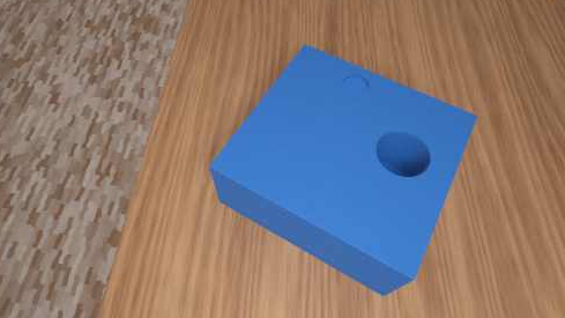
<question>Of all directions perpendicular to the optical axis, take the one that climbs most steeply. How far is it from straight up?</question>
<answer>59°.</answer>
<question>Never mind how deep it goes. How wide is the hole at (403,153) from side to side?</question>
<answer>4.2cm.</answer>
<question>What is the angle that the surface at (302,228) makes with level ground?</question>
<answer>90°.</answer>
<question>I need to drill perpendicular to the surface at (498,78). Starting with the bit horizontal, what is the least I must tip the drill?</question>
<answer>90°.</answer>
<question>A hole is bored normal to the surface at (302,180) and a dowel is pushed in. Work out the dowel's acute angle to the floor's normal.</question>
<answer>0°.</answer>
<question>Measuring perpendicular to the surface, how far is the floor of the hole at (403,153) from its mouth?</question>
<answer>5.0cm.</answer>
